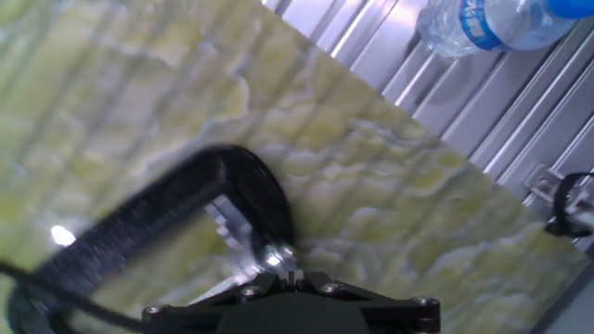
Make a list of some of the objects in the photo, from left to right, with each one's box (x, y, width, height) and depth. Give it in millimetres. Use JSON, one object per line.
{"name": "black metal clamp", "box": [7, 145, 288, 189], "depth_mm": 387}
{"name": "clear plastic water bottle", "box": [417, 0, 177, 57], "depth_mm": 328}

